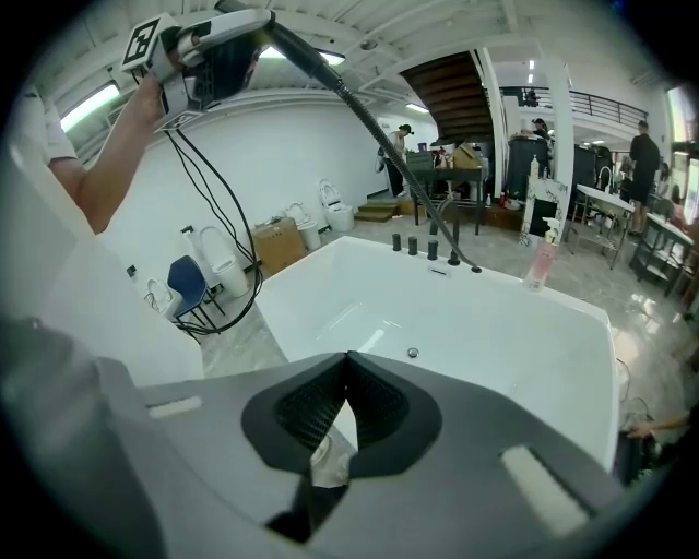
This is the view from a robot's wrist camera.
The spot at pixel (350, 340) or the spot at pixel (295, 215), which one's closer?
The spot at pixel (350, 340).
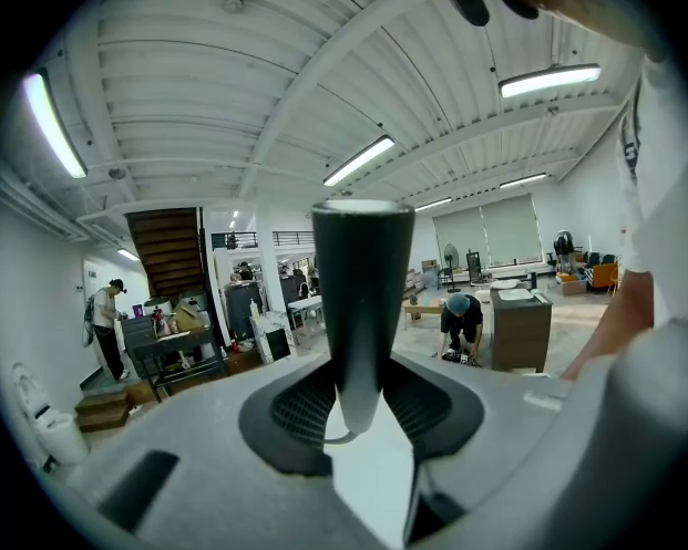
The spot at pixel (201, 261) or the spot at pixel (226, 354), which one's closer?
The spot at pixel (226, 354).
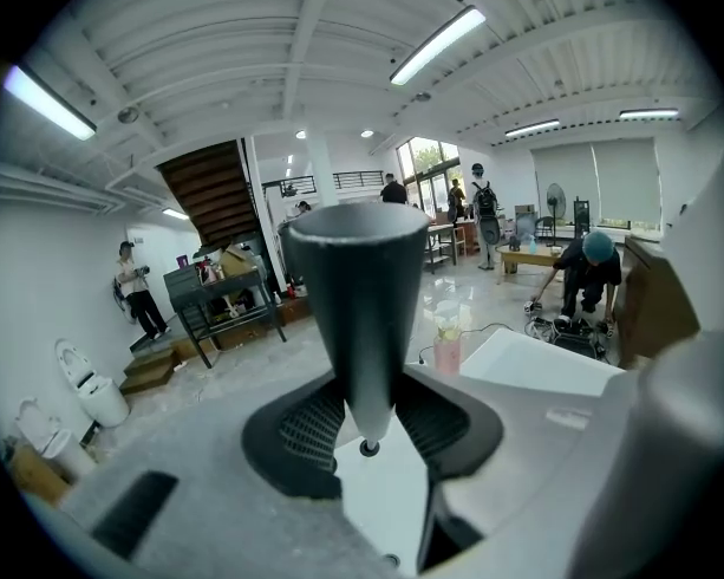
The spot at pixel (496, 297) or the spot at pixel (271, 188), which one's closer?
The spot at pixel (496, 297).
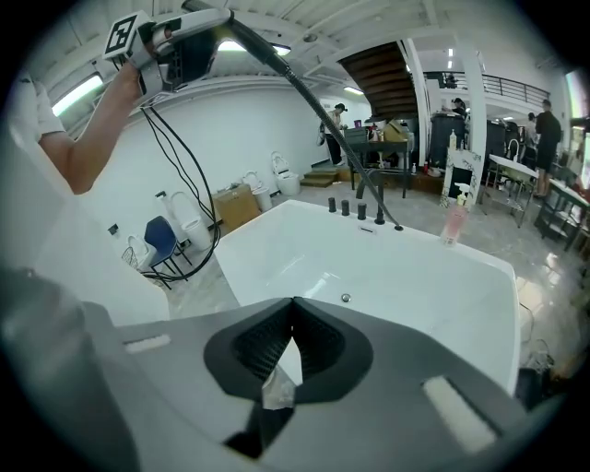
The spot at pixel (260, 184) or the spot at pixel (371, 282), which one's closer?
The spot at pixel (371, 282).
